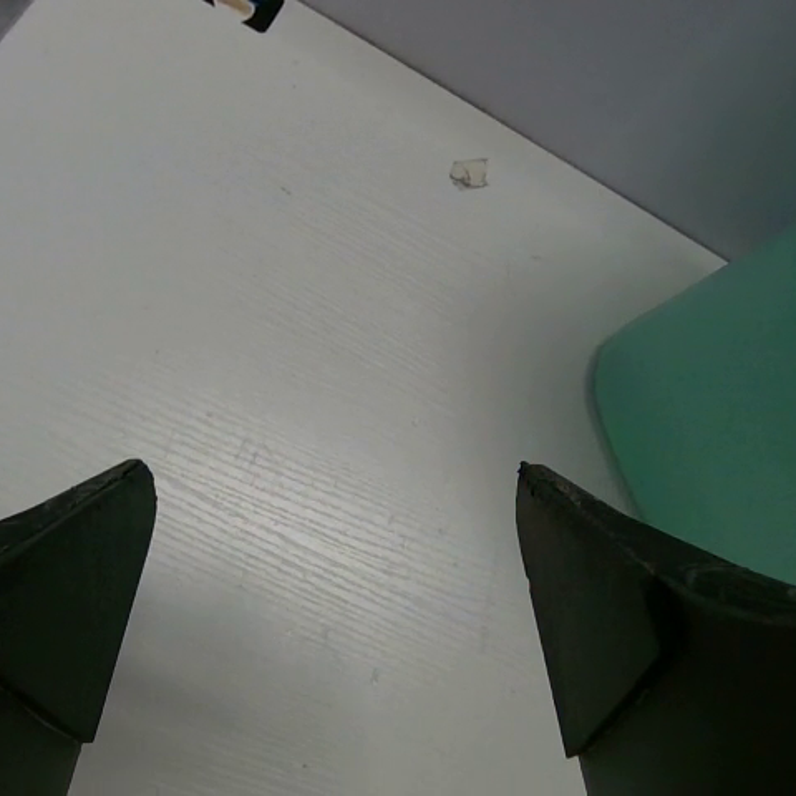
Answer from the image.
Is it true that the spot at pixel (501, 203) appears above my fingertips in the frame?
yes
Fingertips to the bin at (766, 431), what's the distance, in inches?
9.1 in
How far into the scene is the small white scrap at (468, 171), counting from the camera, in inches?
16.3 in
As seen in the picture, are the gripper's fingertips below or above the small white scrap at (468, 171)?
below
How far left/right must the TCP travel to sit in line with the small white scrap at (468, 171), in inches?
3.0 in to the right
